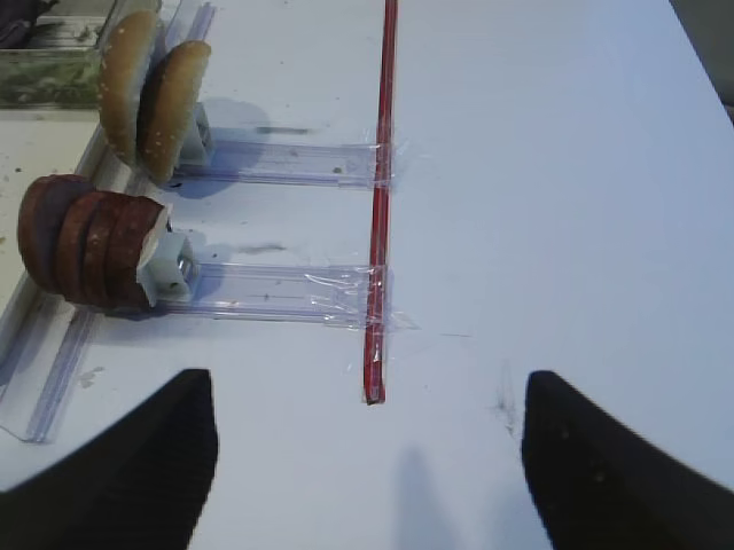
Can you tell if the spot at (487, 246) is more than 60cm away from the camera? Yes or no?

No

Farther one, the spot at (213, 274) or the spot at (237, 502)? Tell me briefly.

Probably the spot at (213, 274).

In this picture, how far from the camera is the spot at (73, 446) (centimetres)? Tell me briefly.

I'd say 28.2cm.

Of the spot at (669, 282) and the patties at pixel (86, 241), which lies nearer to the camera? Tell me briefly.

The nearer one is the patties at pixel (86, 241).

